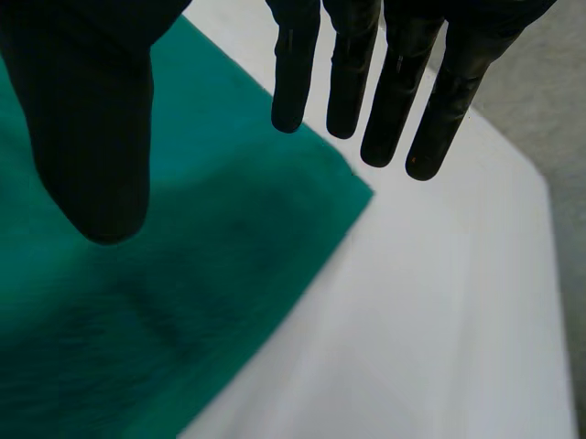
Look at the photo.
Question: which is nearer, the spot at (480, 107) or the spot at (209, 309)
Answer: the spot at (209, 309)

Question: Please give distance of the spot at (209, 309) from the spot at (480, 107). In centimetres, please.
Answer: approximately 59.8 centimeters

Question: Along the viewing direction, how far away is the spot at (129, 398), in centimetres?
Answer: approximately 14.9 centimeters

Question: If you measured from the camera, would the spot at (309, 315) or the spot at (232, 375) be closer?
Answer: the spot at (232, 375)

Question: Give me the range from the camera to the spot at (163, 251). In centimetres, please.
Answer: approximately 19.0 centimeters

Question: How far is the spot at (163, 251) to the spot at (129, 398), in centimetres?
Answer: approximately 7.0 centimeters

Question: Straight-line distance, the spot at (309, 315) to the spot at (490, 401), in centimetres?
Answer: approximately 15.7 centimeters

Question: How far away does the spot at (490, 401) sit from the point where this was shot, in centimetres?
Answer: approximately 25.5 centimeters

